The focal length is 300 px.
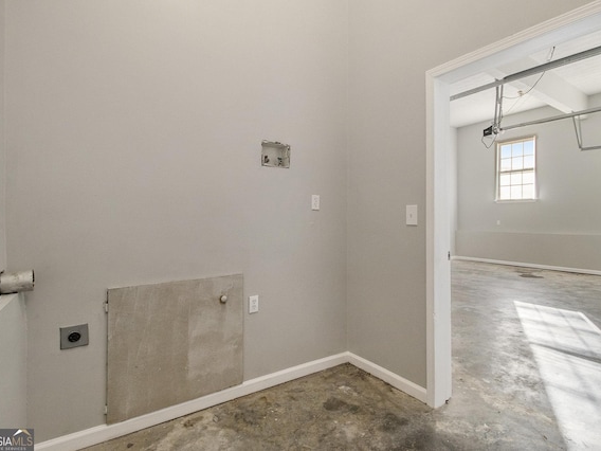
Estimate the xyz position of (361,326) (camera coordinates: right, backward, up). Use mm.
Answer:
(473, -2278, -783)

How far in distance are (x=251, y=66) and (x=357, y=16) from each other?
1025mm

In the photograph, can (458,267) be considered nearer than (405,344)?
No

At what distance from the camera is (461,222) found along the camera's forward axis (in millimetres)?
8190

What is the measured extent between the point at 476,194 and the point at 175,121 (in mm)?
8113

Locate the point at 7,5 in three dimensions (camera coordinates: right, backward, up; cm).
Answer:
(-129, -133, 97)

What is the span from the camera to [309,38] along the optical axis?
2197mm

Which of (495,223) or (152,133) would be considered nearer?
(152,133)

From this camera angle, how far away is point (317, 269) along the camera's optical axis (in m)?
2.25

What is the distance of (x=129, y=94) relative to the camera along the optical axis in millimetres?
1590

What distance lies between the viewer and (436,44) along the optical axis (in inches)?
69.5

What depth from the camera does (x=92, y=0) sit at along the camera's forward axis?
1498 millimetres

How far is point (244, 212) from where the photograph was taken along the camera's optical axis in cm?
193

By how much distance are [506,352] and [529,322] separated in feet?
3.52

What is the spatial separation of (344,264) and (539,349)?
191 cm

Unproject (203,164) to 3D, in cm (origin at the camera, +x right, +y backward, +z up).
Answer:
(-58, -179, 37)

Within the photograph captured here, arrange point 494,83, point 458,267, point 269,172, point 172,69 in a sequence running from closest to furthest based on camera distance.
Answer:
point 172,69
point 269,172
point 494,83
point 458,267

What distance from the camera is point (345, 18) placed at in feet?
7.80

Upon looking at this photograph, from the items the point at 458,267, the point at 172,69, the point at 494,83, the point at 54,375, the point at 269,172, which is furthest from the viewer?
the point at 458,267

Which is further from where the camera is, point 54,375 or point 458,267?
point 458,267

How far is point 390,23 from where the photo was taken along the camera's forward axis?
204cm

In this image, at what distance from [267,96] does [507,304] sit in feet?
13.4

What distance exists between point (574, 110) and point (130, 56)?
23.9 feet
